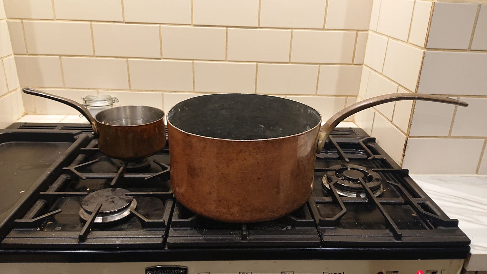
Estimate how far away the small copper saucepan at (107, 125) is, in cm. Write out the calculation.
Edge pixels: (22, 91), (164, 113)
True span: about 34.7 cm
Span in the image = sqrt((164 - 22)^2 + (113 - 91)^2) = 144 px
Focal length: about 350 px
Depth = focal length * true span / span in the image = 350 * 34.7 / 144 = 84.3 cm
